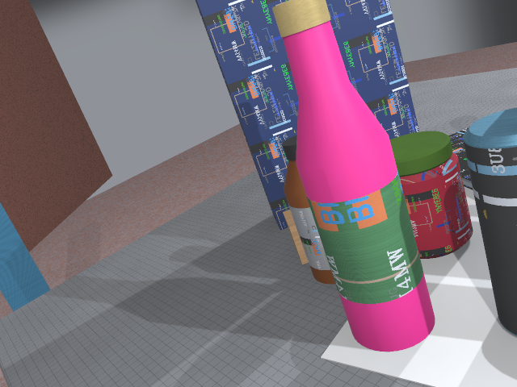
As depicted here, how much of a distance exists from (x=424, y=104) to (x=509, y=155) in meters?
0.647

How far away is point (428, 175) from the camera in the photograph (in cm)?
36.2

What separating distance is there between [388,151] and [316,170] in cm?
4.5

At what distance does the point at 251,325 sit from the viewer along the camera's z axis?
1.293ft

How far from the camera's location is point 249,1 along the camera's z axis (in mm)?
470

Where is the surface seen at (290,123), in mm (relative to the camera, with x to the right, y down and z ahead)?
(35, -78, 513)

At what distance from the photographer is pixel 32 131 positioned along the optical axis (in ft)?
13.413

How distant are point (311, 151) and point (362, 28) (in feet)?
0.908

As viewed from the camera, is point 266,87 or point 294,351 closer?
point 294,351

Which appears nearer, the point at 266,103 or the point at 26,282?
the point at 266,103

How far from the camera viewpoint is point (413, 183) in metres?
0.364

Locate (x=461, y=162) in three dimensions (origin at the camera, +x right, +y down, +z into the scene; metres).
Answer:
(0.230, -0.035, 0.523)

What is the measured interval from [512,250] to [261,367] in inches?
7.48

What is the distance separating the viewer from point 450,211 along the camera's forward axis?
37.2 centimetres

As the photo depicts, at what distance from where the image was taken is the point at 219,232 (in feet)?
1.996

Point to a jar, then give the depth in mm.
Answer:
(433,192), 365 mm

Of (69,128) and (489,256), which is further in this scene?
(69,128)

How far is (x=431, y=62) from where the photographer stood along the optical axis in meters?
5.085
